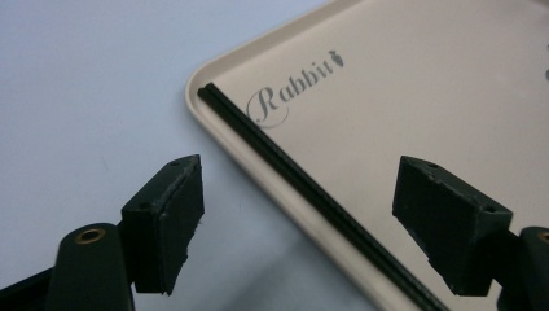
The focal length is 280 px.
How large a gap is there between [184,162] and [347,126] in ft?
0.436

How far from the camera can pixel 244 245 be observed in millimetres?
150

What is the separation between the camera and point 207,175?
170 millimetres

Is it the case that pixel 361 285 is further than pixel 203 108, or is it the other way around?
pixel 203 108

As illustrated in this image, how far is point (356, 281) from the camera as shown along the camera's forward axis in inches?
5.50

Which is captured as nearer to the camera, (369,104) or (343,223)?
(343,223)

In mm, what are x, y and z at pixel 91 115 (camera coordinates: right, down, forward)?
(-124, -27, 188)

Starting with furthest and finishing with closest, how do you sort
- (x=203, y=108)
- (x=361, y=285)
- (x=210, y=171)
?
1. (x=203, y=108)
2. (x=210, y=171)
3. (x=361, y=285)

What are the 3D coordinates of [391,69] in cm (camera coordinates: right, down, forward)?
(9.7, -7.2, 23.2)

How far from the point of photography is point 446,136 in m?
0.197

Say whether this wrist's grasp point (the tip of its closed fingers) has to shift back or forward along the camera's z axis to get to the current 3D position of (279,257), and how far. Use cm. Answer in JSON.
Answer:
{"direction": "forward", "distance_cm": 3.4}

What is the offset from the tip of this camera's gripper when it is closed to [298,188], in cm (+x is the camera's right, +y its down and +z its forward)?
(0.4, 1.2, 5.2)

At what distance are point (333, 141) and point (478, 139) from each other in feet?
0.346

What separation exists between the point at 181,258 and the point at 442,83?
0.774ft

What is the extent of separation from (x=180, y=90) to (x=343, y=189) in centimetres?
13.5

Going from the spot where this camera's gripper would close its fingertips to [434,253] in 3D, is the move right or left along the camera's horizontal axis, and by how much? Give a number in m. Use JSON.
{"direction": "right", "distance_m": 0.036}

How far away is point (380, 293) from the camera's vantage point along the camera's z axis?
0.138 metres

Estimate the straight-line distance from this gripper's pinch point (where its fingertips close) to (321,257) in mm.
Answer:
61

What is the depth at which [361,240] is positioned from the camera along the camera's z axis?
0.151 meters

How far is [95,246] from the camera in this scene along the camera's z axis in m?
0.060

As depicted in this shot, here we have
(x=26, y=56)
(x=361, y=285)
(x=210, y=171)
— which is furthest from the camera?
(x=26, y=56)

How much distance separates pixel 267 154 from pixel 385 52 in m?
0.151

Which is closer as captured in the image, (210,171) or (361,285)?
(361,285)

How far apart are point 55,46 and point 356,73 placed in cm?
24.2

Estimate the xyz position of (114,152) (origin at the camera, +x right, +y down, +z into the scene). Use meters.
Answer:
(-0.100, -0.002, 0.174)

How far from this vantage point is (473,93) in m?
0.223

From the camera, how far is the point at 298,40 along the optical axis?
24.2 cm
